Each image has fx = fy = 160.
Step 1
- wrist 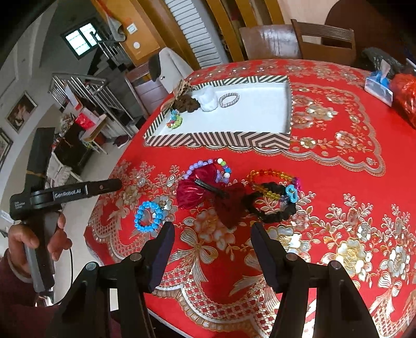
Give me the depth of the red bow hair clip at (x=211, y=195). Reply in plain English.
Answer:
I'd estimate 22.9 cm.
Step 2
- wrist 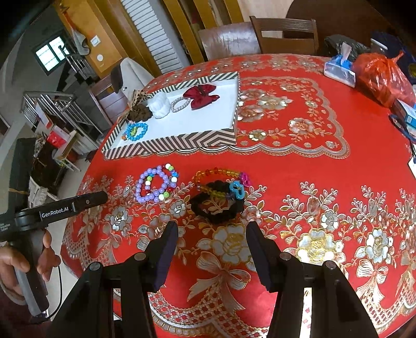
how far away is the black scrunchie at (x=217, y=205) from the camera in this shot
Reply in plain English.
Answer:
About 21.1 cm.
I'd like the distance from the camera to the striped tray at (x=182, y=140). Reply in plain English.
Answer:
Looks like 25.6 cm.
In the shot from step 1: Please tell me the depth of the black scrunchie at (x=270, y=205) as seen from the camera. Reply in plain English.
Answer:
20.7 cm from the camera.
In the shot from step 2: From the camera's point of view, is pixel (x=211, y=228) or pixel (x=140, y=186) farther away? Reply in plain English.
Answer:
That would be pixel (x=140, y=186).
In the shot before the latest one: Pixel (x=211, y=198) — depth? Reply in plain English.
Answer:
Somewhere near 23.3 cm.
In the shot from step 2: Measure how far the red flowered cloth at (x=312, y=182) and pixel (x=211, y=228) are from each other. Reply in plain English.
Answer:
~14.8 cm
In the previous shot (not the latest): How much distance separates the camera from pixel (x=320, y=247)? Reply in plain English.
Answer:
Maybe 15.3 cm.
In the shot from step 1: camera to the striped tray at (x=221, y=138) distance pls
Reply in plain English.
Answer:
About 27.1 cm from the camera.
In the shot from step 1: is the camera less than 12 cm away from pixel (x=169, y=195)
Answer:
no
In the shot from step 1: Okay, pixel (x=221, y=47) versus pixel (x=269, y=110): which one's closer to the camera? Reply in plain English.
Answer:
Pixel (x=269, y=110), I think.
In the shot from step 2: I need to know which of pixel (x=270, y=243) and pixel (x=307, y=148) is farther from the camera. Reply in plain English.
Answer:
Pixel (x=307, y=148), I'd say.
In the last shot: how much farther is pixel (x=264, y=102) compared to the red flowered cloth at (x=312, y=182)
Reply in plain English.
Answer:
That's about 10.4 cm.
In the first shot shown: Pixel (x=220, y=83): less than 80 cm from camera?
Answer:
yes
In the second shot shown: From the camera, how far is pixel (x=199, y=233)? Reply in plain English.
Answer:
Its depth is about 20.0 cm.
